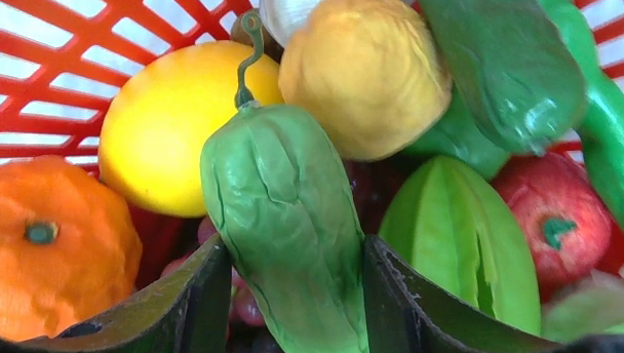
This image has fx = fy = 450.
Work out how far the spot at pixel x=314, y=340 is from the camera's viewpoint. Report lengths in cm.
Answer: About 14.6 centimetres
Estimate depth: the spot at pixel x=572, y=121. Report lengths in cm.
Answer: About 11.5 centimetres
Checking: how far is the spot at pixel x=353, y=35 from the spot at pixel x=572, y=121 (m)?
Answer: About 0.065 metres
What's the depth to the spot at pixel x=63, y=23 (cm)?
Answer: About 12.8 centimetres
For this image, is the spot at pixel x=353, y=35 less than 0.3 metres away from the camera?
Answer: Yes
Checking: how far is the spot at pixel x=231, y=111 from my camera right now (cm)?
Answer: About 15.8 centimetres
